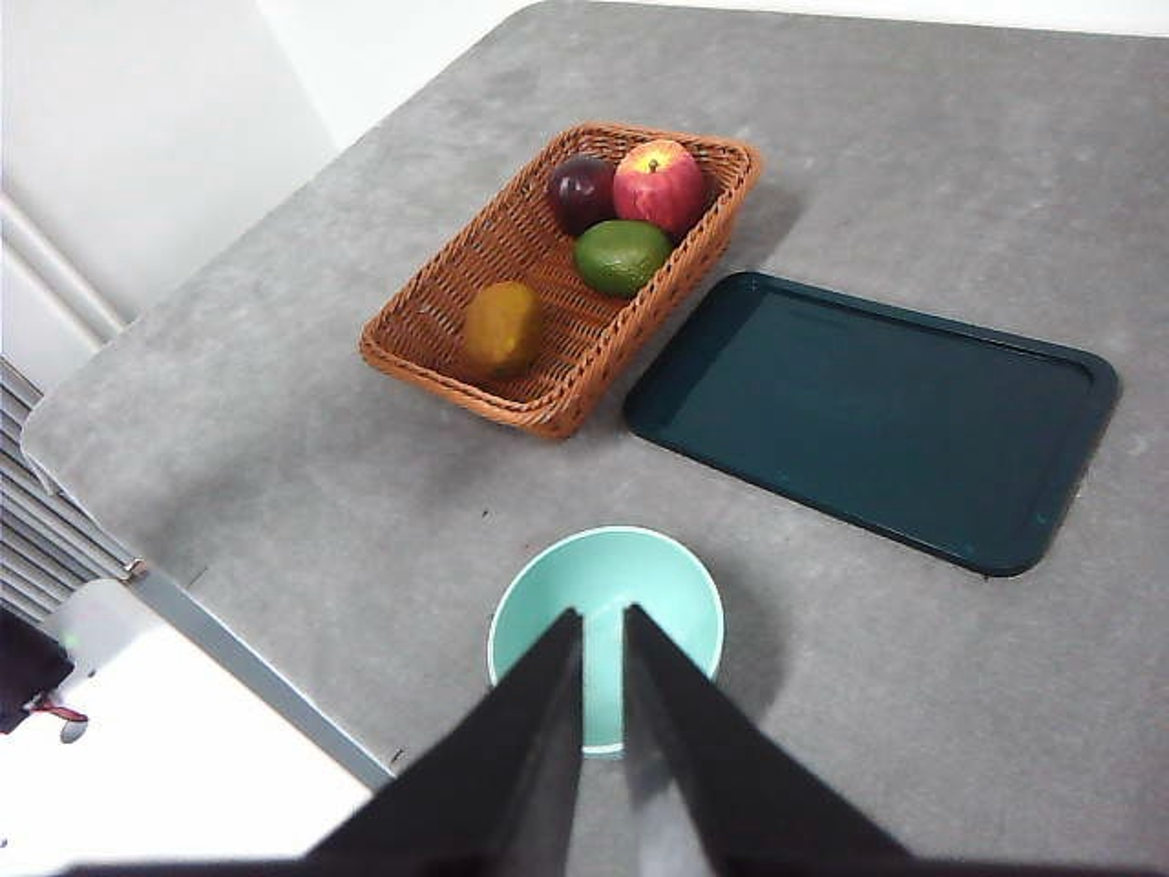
- nearest to cam (the basket|the flat dark tray): flat dark tray
- the flat dark tray length estimate (mm): 269
- the red apple depth estimate (mm): 596
